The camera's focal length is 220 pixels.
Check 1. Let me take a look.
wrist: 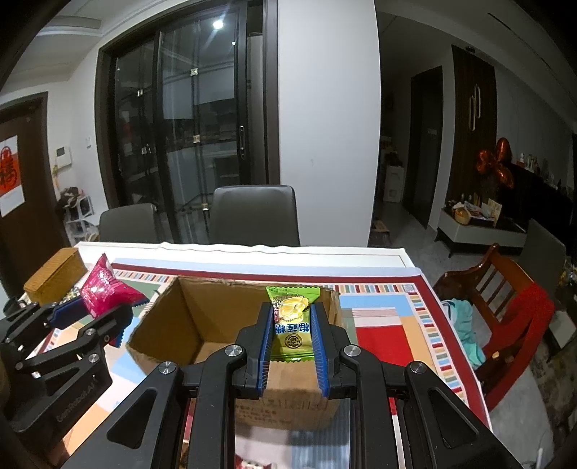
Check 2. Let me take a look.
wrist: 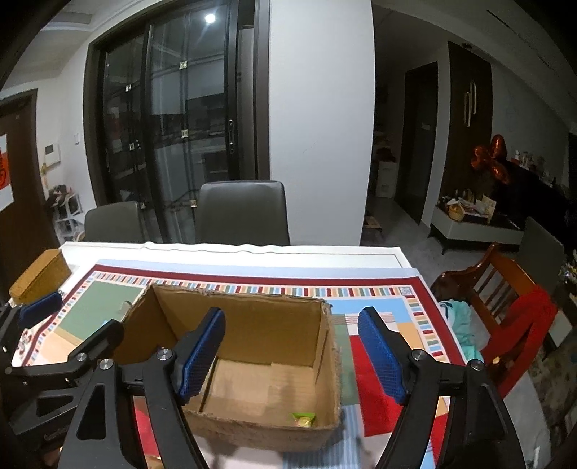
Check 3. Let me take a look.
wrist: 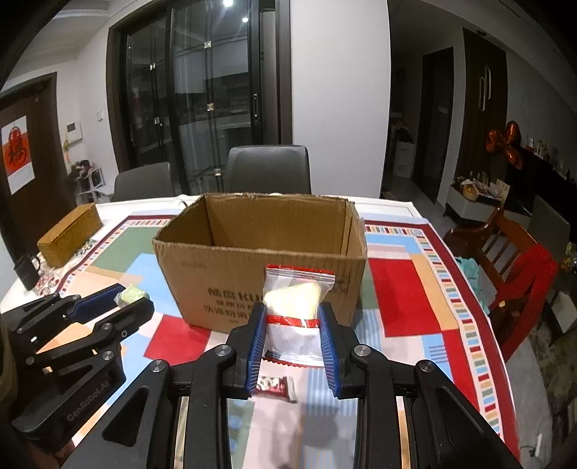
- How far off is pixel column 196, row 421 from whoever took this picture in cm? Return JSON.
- {"estimate_cm": 4.1}
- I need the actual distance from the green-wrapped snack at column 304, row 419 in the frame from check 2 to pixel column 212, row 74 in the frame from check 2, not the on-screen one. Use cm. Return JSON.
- {"estimate_cm": 157.1}
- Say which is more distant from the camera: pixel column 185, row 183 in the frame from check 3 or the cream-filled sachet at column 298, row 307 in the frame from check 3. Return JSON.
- {"estimate": "pixel column 185, row 183 in the frame from check 3"}
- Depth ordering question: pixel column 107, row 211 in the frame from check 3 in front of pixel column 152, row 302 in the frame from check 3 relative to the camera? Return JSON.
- {"estimate": false}
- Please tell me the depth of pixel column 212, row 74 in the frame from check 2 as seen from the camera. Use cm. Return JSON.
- {"estimate_cm": 98.2}
